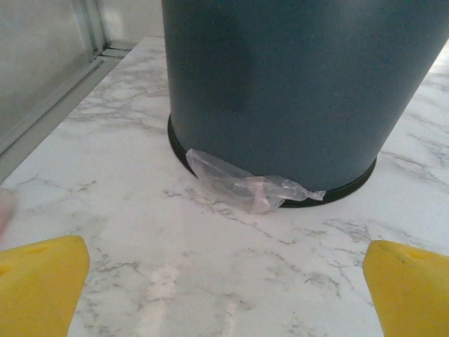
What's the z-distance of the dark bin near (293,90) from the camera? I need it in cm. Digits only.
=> 16.0
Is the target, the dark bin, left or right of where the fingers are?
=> right
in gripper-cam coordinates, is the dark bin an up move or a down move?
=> up
